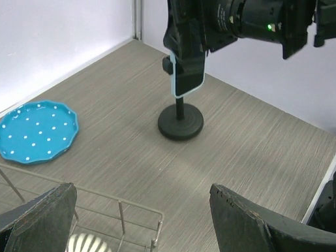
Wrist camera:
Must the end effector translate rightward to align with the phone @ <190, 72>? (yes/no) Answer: Yes.
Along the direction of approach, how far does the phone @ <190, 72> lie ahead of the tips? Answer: 13.3 inches.
